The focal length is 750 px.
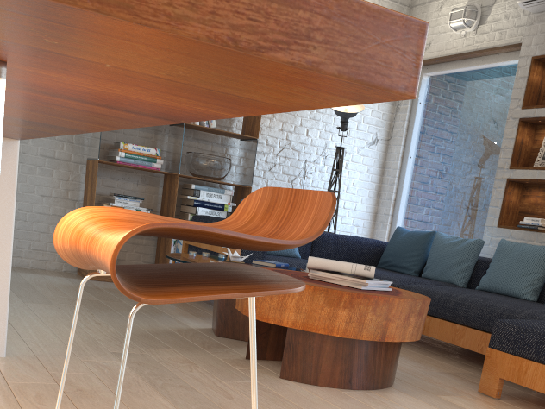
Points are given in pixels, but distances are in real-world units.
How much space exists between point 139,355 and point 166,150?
3.49 meters

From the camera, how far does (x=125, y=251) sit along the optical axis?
6637mm

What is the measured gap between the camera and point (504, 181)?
234 inches

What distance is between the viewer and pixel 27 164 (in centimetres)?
627

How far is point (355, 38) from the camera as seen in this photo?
2.50ft

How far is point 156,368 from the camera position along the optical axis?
10.5 ft

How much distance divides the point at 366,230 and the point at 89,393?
5342 mm

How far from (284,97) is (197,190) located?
18.5 ft

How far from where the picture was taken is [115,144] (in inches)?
253

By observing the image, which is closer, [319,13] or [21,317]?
[319,13]

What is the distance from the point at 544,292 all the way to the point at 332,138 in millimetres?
3036

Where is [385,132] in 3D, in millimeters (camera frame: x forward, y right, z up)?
(7749, 1118, 682)

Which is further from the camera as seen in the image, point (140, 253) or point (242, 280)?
point (140, 253)

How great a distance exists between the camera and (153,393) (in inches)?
109

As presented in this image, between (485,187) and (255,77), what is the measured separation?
19.7 feet

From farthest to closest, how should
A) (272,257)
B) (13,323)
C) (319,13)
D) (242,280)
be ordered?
1. (272,257)
2. (13,323)
3. (242,280)
4. (319,13)

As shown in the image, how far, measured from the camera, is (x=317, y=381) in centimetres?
331

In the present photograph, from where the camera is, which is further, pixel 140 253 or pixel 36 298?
pixel 140 253

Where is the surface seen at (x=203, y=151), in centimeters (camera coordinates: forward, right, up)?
(692, -60, 44)

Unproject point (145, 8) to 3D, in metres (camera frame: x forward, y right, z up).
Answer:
(0.67, -0.10, 0.15)

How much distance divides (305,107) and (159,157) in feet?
18.0

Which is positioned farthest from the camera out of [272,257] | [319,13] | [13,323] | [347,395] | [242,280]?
[272,257]

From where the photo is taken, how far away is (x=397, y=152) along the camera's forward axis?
7.59m
